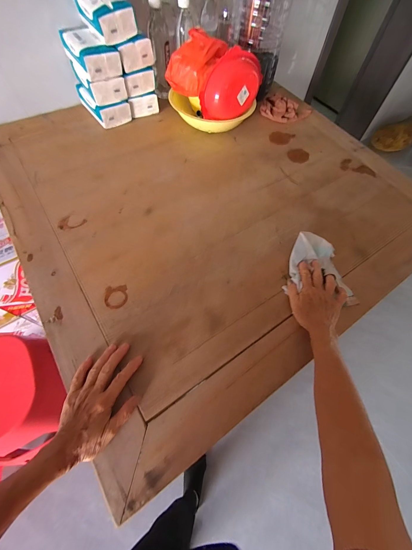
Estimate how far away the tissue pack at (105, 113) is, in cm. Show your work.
Endpoints: (78, 97), (132, 117)
Actual size ≈ 17.4 cm
Apparent size = sqrt((132 - 78)^2 + (117 - 97)^2) = 58 px
Focal length ≈ 240 px
Distance = focal length * actual size / apparent size = 240 * 17.4 / 58 = 72.0 cm
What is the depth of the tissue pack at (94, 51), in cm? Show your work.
Endpoints: (72, 28), (113, 78)
Actual size ≈ 16.6 cm
Apparent size = sqrt((113 - 72)^2 + (78 - 28)^2) = 65 px
Distance = focal length * actual size / apparent size = 240 * 16.6 / 65 = 61.3 cm
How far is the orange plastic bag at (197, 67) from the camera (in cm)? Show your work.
Endpoints: (209, 35), (174, 91)
Actual size ≈ 17.4 cm
Apparent size = sqrt((209 - 174)^2 + (91 - 35)^2) = 66 px
Distance = focal length * actual size / apparent size = 240 * 17.4 / 66 = 63.3 cm
